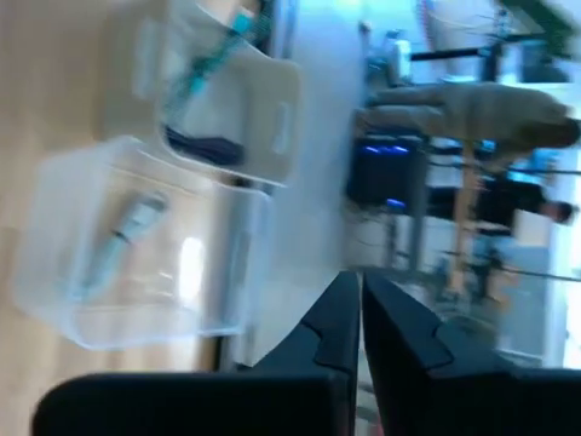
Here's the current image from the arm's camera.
Input: nearer the camera? pixel 68,45 or pixel 119,223
Output: Pixel 68,45
Input: Which of these is closer to the viewer: pixel 260,309 or pixel 4,171?
Output: Pixel 4,171
Input: How far is pixel 331,177 away from pixel 4,171?
Output: Around 246.0 cm
Input: Tell me which of pixel 331,177 and pixel 518,102 sits nearer to the lens.
Output: Pixel 518,102
Input: Guess how far pixel 119,257 is from the lens.
Output: Around 36.2 cm
